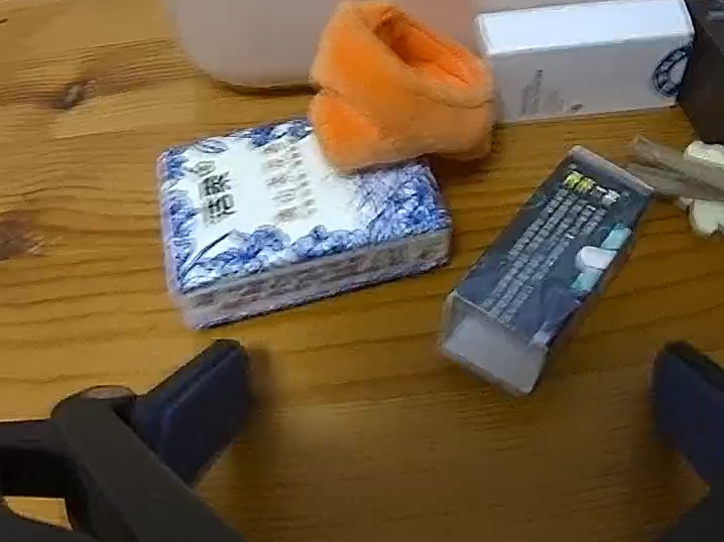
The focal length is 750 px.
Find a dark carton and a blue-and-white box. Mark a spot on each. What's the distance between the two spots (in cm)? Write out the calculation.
Dark carton: at (549, 265), depth ≈ 15.6 cm
Blue-and-white box: at (294, 221), depth ≈ 16.5 cm
Difference in the image plane ≈ 5.6 cm
Depth difference = 16.5 − 15.6 = 0.9 cm
Straight-line distance = √(difference in the image plane² + depth difference²) = √(5.6² + 0.9²) = 5.7 cm
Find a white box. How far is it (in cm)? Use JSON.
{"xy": [583, 53], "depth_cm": 20.1}
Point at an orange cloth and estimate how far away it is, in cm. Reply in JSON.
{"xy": [396, 101], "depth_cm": 16.0}
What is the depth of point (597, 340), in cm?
17.0
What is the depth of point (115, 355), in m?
0.165
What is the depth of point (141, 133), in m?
0.219
